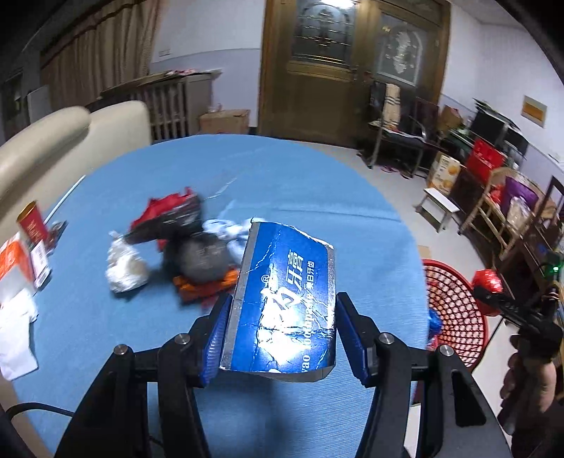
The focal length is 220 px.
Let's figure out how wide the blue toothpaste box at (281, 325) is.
The span of the blue toothpaste box at (281, 325) from edge to edge is 2.1 inches.
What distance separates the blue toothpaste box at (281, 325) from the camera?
The blue toothpaste box at (281, 325) has a depth from the camera of 3.9 inches.
